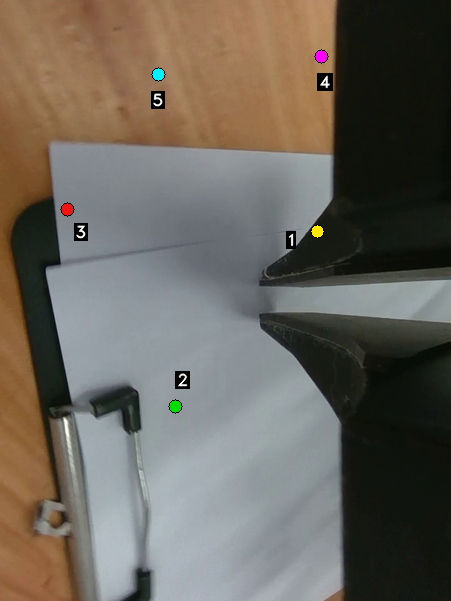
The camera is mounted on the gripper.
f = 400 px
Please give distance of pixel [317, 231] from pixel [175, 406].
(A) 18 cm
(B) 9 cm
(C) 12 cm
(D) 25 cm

B

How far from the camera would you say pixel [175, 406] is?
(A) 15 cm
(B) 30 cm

A

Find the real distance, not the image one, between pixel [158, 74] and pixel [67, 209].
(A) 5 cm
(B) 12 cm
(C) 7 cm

A

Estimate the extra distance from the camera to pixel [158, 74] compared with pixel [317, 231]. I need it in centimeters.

3 cm

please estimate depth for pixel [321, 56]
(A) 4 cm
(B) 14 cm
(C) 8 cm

B

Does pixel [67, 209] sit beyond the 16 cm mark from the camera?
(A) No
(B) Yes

A

